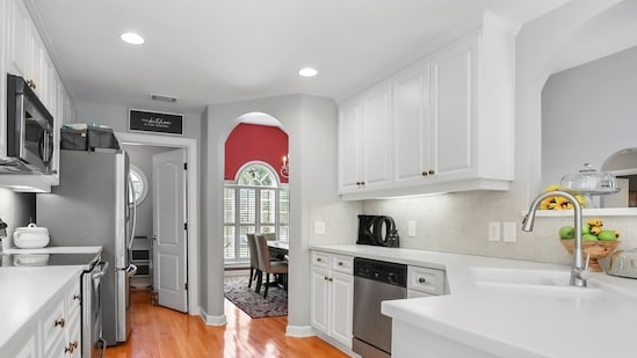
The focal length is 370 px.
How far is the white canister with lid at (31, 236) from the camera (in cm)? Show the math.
Edge pixels: (12, 236), (49, 236)
True span ~ 27.1 cm
Apparent span = 49 - 12 = 37 px
Depth = focal length * true span / apparent span = 370 * 27.1 / 37 = 271.0 cm
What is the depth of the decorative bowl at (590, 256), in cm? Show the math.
Edge pixels: (559, 242), (618, 245)
True span ~ 28.3 cm
Apparent span = sqrt((618 - 559)**2 + (245 - 242)**2) = 59 px
Depth = focal length * true span / apparent span = 370 * 28.3 / 59 = 177.5 cm
